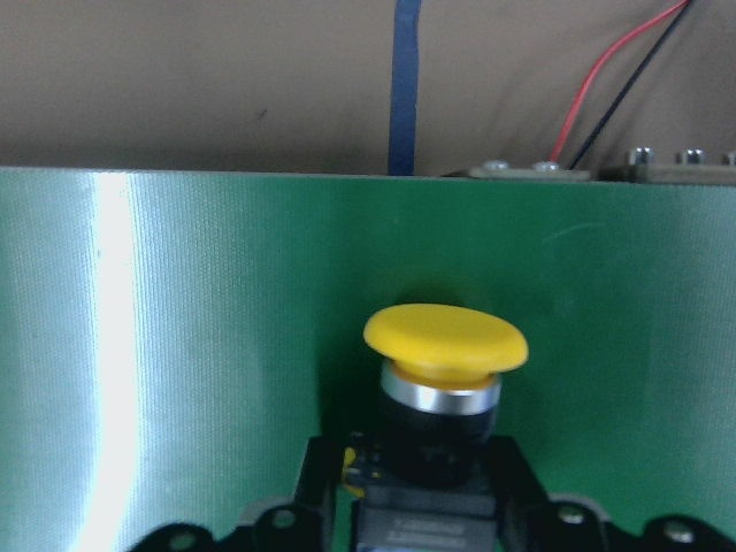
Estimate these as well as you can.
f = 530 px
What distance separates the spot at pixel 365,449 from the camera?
About 5.6 in
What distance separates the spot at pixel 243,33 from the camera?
About 8.1 in
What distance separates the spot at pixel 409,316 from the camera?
About 5.6 in
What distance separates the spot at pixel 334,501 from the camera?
About 5.7 in
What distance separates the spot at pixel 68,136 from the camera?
About 8.2 in
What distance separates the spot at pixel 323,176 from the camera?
About 5.7 in
